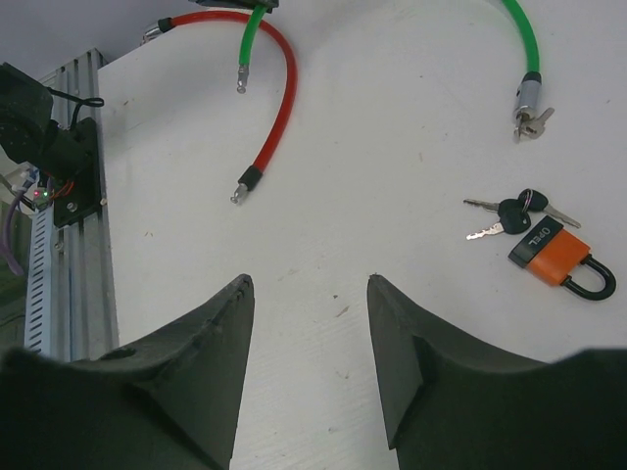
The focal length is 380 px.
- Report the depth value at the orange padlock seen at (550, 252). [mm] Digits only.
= 298
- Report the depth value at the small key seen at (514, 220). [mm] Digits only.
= 330
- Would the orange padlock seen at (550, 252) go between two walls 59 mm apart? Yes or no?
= Yes.
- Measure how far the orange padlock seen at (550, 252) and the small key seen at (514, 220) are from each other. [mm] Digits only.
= 43
